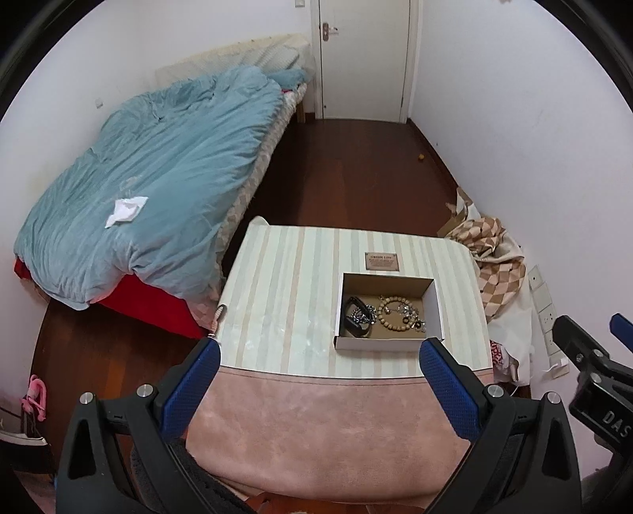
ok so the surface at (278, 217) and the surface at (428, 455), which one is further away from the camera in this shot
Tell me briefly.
The surface at (278, 217), it's more distant.
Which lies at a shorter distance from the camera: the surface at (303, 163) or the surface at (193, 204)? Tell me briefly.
The nearer one is the surface at (193, 204).
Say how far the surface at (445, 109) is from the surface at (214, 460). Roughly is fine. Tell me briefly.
roughly 2.06 m
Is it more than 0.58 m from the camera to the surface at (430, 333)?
no
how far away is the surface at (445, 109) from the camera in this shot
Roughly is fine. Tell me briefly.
That's 1.27 m.
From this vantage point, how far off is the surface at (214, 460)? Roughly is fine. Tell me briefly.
Looks like 0.29 m.
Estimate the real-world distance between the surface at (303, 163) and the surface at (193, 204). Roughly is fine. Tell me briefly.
That's roughly 1.28 m.
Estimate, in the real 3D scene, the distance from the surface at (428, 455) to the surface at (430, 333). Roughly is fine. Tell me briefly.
Around 0.23 m, point to point.
